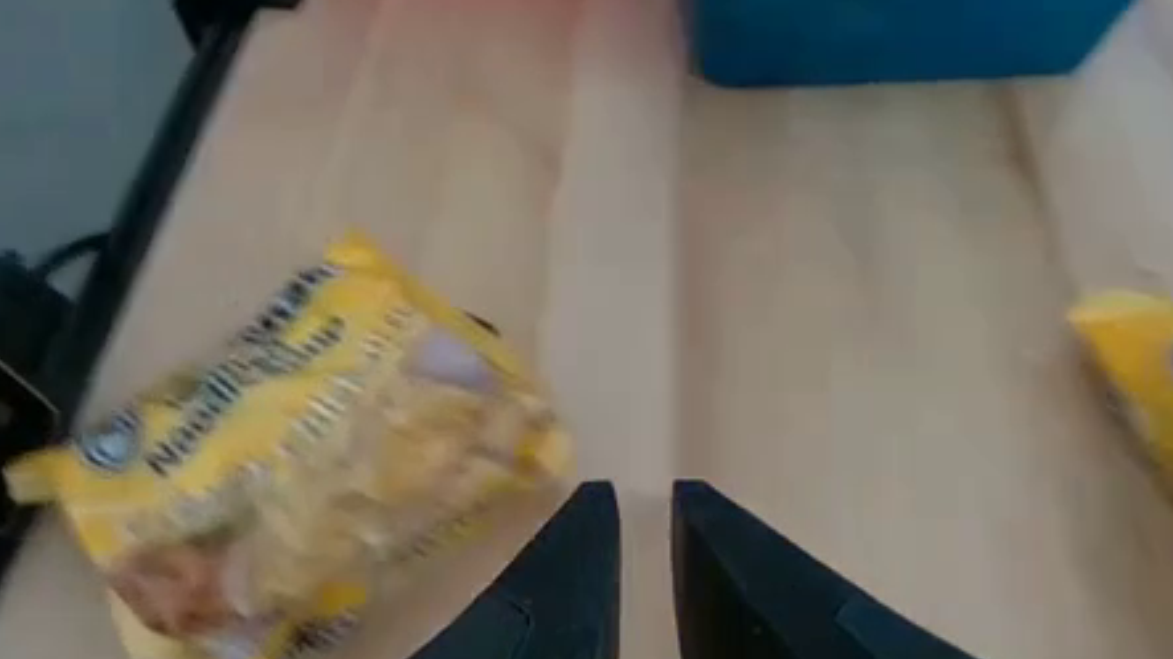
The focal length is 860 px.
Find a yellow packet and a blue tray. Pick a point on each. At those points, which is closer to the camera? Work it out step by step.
Yellow packet: pixel (303, 464), depth ≈ 22.9 cm
Blue tray: pixel (991, 3), depth ≈ 33.1 cm
Comparison: 22.9 < 33.1
Answer: yellow packet
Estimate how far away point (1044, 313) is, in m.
0.294
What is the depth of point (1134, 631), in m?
0.236
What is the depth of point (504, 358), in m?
0.249
